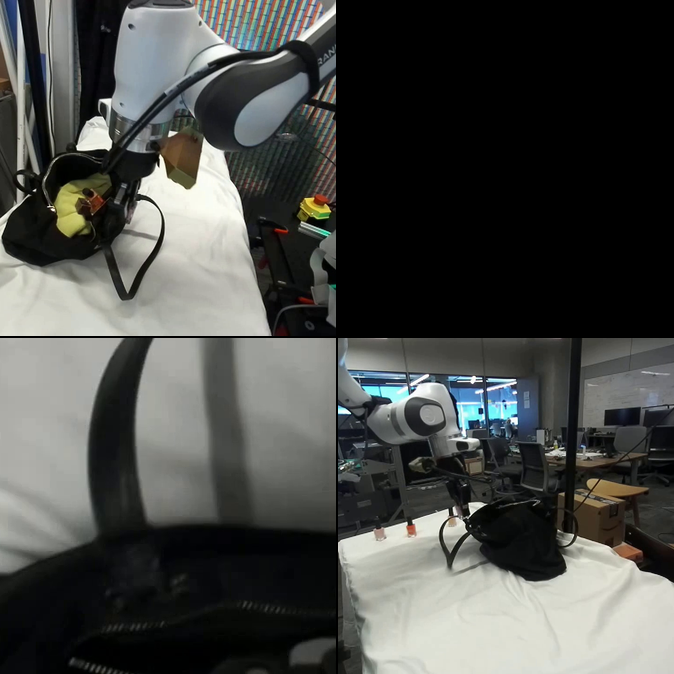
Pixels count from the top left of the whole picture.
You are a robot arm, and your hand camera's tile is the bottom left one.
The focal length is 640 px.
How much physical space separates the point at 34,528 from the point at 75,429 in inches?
2.27

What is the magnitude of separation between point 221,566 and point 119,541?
0.127 ft

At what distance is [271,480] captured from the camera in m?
0.295

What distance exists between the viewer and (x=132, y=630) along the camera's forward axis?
0.241m

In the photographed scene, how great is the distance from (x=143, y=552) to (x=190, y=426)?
11.2cm

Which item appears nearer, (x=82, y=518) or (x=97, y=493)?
(x=97, y=493)

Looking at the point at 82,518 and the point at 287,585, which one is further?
the point at 82,518

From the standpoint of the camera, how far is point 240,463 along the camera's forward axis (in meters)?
0.297

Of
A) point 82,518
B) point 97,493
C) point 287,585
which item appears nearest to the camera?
point 97,493

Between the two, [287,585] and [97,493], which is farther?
[287,585]

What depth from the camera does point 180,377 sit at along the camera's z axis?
291 mm

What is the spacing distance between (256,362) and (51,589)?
129 mm

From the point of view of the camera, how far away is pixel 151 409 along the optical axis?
0.986 feet

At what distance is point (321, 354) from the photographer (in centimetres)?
26.8

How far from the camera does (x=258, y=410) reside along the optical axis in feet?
0.936

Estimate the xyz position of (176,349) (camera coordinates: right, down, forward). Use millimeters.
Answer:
(5, -68, 287)

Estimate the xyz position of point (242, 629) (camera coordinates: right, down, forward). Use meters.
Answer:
(0.029, 0.048, 0.249)

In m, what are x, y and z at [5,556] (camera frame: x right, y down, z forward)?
(-0.080, 0.026, 0.350)

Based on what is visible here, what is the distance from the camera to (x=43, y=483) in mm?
330

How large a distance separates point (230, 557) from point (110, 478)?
52 millimetres

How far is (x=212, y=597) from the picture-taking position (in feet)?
0.746

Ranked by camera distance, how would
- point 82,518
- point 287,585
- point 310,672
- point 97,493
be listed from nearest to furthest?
point 310,672
point 97,493
point 287,585
point 82,518

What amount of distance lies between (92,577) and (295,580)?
0.069 m
